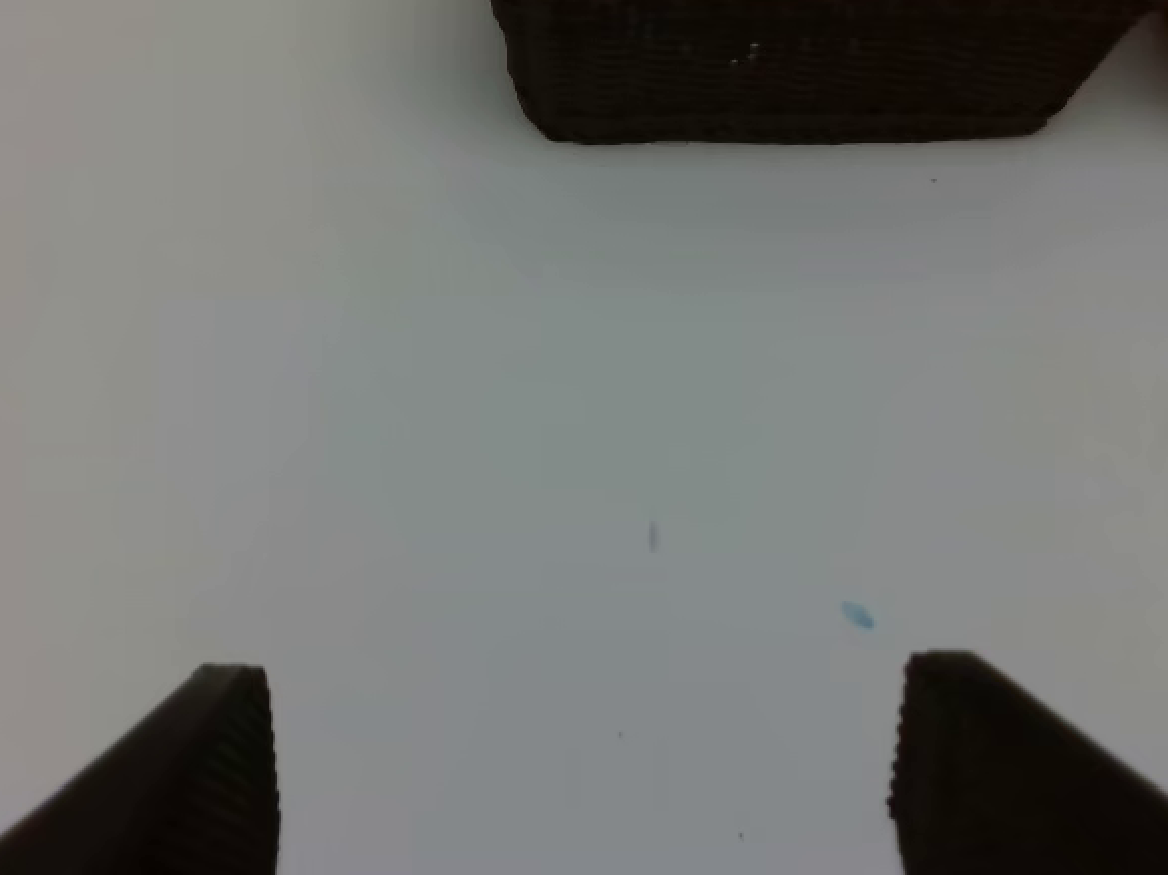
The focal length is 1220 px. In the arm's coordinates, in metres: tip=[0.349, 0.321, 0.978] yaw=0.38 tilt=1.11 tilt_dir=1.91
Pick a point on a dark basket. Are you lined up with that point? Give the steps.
Dark basket: pixel (803, 51)
Where the gripper would land if lowered vertically: below the picture
Offset right in the picture: about 0.116 m
Offset up in the picture: about 0.367 m
Picture right, in the arm's axes = (cos(yaw), sin(yaw)) = (cos(0.38), sin(0.38)) = (0.929, 0.371)
Picture up, in the arm's axes = (-sin(yaw), cos(yaw)) = (-0.371, 0.929)
Move = offset right * picture right + offset up * picture up = 0.116 * (0.929, 0.371) + 0.367 * (-0.371, 0.929) = (-0.028, 0.384) m
New position = tip + move = (0.349, 0.321) + (-0.028, 0.384) = (0.321, 0.705) m
Distance to move = sqrt((-0.028)^2 + 0.384^2) = 0.385 m
Lined up (within 0.02 m)? 0.385 >= 0.02, so no
